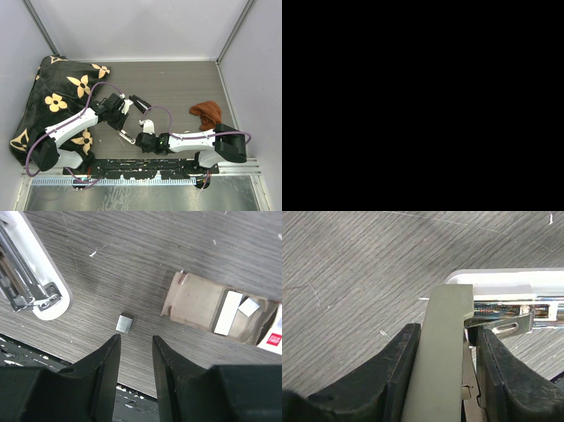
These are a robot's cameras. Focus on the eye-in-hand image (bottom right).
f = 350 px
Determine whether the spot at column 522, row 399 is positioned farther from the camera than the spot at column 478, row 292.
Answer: no
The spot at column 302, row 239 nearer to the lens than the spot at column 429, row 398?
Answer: no
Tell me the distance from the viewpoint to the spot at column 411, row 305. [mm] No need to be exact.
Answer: approx. 236 mm
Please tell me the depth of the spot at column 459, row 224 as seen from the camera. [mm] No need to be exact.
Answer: approx. 208 mm
